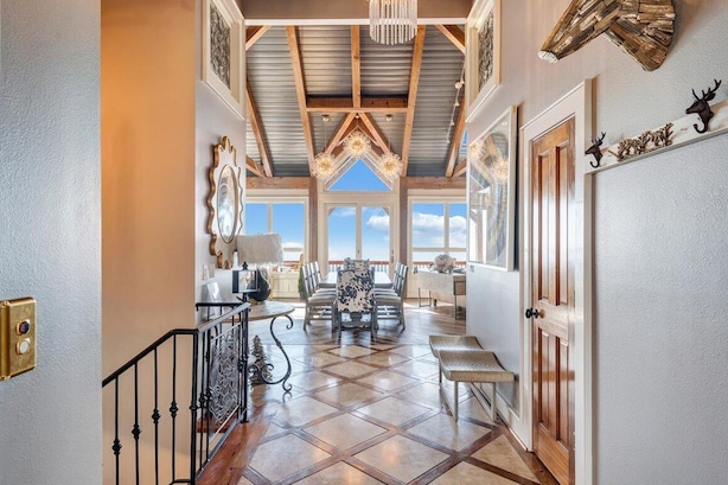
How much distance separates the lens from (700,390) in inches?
46.5

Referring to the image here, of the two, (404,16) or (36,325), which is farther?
(404,16)

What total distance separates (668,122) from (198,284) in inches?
110

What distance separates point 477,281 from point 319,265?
18.2ft

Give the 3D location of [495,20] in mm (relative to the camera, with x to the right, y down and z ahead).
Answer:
(1035, -1750, 3091)

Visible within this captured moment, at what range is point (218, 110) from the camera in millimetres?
3325

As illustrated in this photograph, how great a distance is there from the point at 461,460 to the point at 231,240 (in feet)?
8.33

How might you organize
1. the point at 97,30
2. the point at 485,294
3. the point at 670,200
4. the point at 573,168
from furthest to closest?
1. the point at 485,294
2. the point at 573,168
3. the point at 670,200
4. the point at 97,30

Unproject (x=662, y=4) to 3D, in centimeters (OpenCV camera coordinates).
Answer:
(96, -76, 125)

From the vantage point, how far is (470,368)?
284 centimetres

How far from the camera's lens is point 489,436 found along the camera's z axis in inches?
106

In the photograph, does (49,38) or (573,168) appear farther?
(573,168)

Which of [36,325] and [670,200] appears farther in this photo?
[670,200]

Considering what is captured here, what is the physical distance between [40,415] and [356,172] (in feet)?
27.5

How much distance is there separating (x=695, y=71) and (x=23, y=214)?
5.84 feet

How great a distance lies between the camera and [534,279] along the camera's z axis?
247 centimetres

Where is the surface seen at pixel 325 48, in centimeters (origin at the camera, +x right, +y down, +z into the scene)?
(-58, -294, 594)

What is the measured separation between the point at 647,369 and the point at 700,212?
60 centimetres

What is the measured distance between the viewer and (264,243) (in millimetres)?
3485

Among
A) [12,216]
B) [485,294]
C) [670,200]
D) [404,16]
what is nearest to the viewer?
[12,216]

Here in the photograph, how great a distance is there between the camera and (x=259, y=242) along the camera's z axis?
3.49 metres

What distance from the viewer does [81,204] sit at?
910 millimetres

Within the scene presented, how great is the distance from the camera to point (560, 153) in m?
2.13
